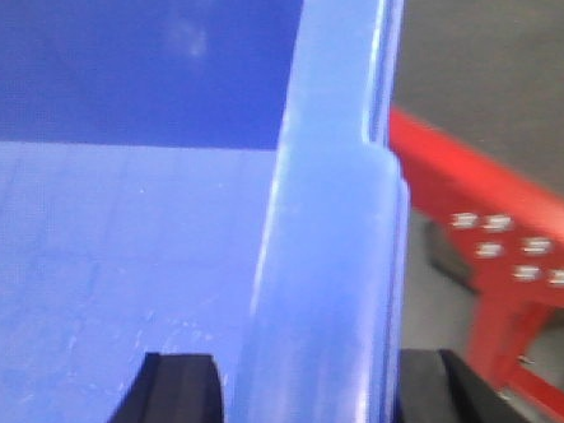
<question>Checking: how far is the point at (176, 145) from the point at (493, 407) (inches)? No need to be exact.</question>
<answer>About 10 inches</answer>
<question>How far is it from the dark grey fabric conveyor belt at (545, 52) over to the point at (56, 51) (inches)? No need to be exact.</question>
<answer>About 20 inches</answer>
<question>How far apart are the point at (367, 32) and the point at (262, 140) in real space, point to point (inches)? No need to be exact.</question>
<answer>About 7 inches</answer>
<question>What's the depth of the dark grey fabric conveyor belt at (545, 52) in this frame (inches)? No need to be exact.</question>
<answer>About 24 inches</answer>
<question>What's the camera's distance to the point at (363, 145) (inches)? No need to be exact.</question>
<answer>About 4 inches</answer>
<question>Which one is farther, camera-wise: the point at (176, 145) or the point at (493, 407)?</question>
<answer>The point at (176, 145)</answer>
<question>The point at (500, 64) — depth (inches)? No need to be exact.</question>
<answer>About 24 inches</answer>
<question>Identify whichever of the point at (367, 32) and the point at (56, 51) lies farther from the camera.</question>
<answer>The point at (56, 51)</answer>
